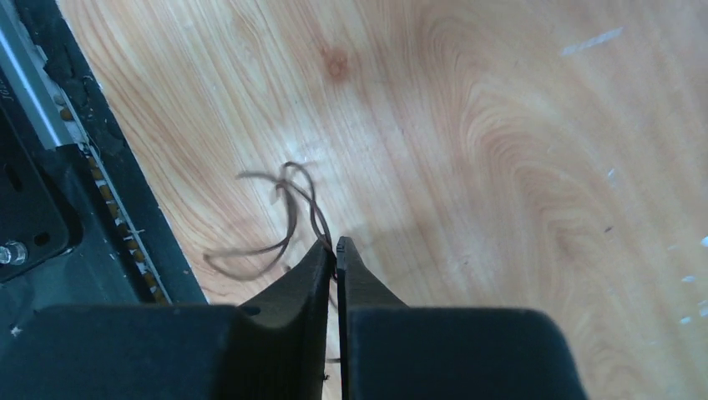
> Need depth of the point at [122, 18] from the camera. [centimeters] Roughly is fine.
It's 18 centimeters away.
> What's the depth to the point at [588, 130]? [centimeters] Roughly is fine.
Around 15 centimeters.
> Depth reading at the point at [580, 132]? [centimeters] Roughly is fine.
That's 15 centimeters.
> Can you measure the point at [588, 130] to the point at [554, 207]? [centimeters] Roughly is fine.
~3 centimeters
> Quick sanity check: the point at [619, 57] more than 29 centimeters out from the camera? (Y/N)
N
> Work out how far the point at [554, 207] is from the camera's viewpoint. [centimeters] Roughly is fine.
It's roughly 15 centimeters from the lens.
> How far is it from the point at [441, 79] over to the point at [580, 132]? [centimeters] Roughly is fine.
Just about 6 centimeters.
> What is the direct line distance between the point at [619, 57] and the point at [122, 18]? [centimeters] Roughly is fine.
I'd say 23 centimeters.
